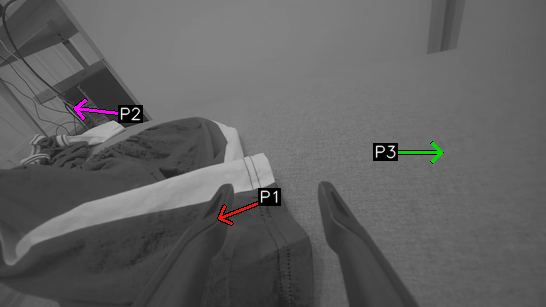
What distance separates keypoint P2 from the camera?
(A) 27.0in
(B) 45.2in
B
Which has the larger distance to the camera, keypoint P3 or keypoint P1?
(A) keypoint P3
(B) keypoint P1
A
